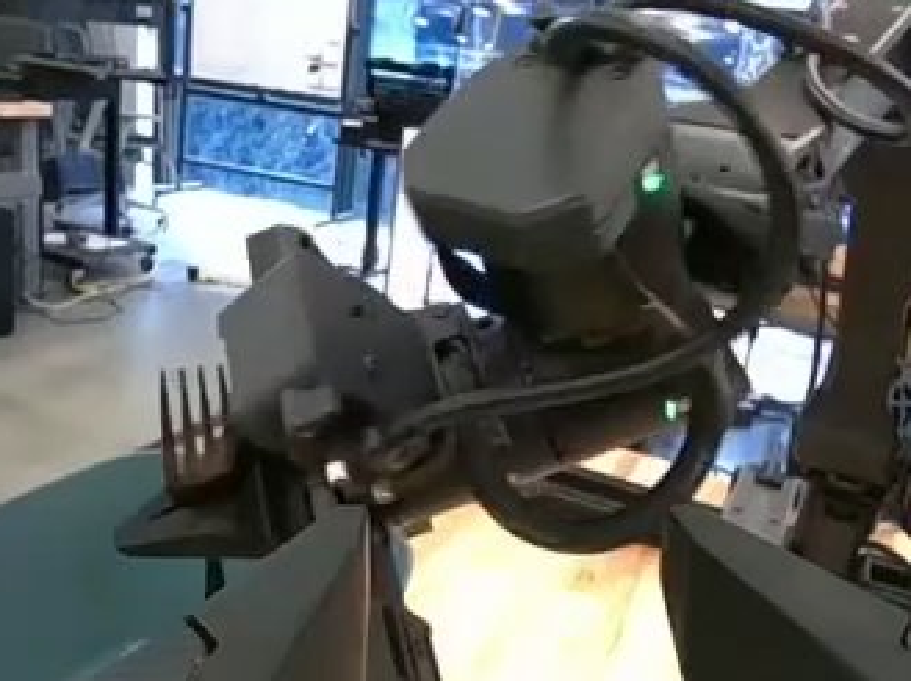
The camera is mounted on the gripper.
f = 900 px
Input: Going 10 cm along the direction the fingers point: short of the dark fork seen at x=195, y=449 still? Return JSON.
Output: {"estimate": true}
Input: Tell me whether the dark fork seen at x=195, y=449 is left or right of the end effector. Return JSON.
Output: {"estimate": "left"}
